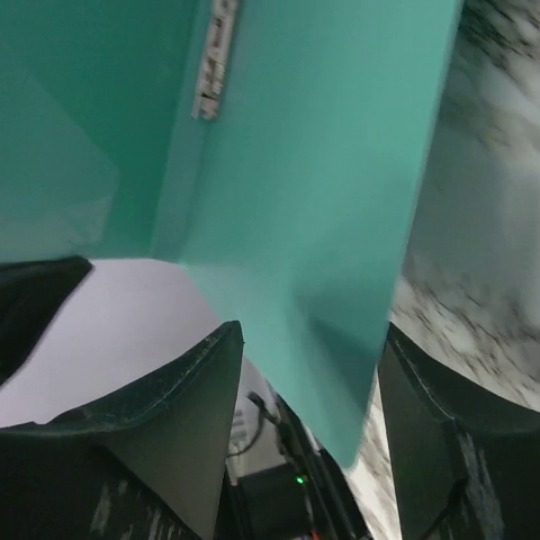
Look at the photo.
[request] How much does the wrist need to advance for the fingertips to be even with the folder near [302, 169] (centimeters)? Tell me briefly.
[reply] Roughly 6.1 centimetres.
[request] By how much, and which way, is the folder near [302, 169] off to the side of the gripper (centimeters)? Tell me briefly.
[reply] Best guess: 0.3 centimetres to the left.
